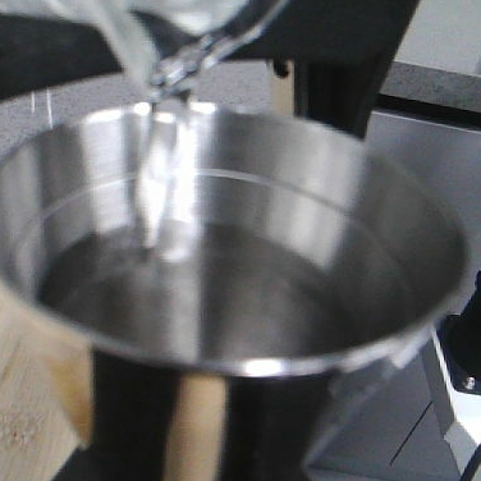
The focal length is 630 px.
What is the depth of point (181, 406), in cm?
5.6
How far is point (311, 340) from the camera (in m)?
0.11
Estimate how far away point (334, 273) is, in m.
0.10
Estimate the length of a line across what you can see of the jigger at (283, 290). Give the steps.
True size ≈ 5.4 cm
Edges: (53, 396), (450, 215)
Apparent size = √((450 − 53)² + (396 − 215)²) = 436 px
